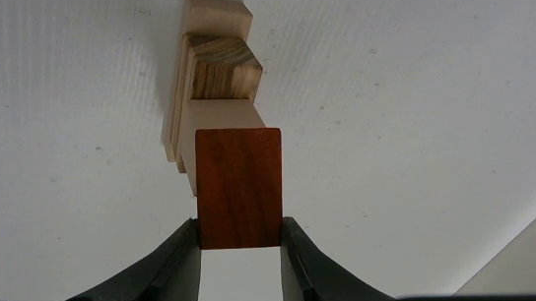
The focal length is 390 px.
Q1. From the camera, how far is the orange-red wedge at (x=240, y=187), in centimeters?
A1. 13.5

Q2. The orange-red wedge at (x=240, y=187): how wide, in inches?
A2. 1.2

